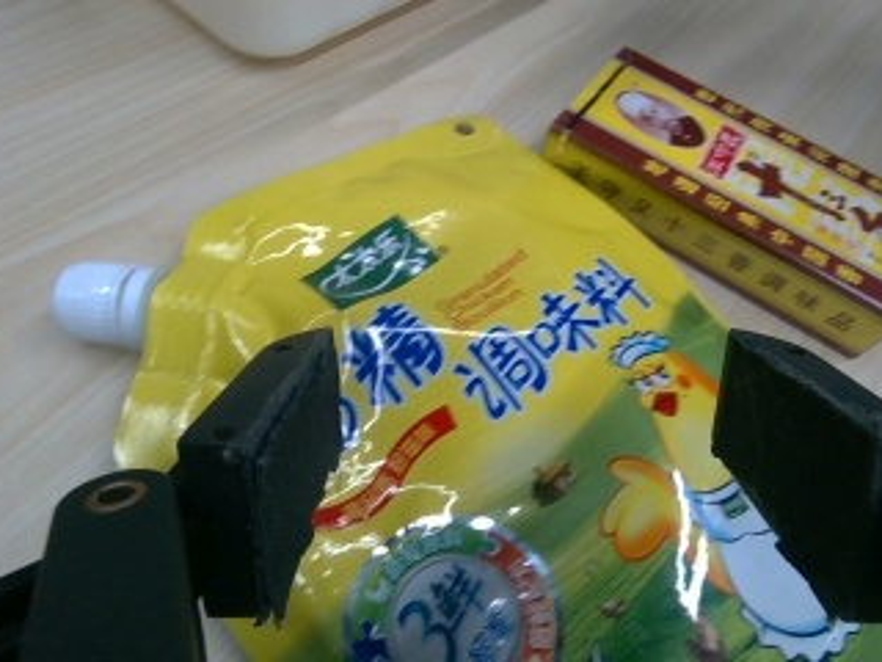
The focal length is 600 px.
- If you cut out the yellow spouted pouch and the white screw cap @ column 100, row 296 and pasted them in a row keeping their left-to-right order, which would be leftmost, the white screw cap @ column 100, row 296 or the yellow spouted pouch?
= the white screw cap
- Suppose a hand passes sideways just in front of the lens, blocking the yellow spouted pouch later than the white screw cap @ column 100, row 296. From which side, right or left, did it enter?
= left
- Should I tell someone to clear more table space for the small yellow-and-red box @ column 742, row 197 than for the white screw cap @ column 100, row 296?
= yes
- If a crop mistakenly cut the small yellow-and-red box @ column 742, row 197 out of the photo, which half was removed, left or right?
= right
